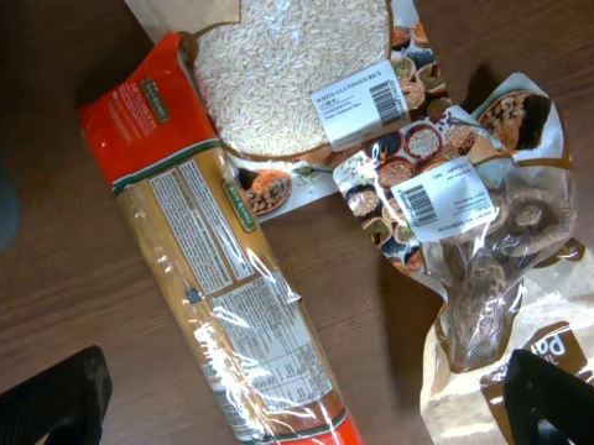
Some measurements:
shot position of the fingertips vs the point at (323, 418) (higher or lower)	higher
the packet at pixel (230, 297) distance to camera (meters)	0.235
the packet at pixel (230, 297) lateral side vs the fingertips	left
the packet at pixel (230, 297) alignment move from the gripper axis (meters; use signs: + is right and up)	(-0.046, -0.067)
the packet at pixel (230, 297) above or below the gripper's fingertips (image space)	above
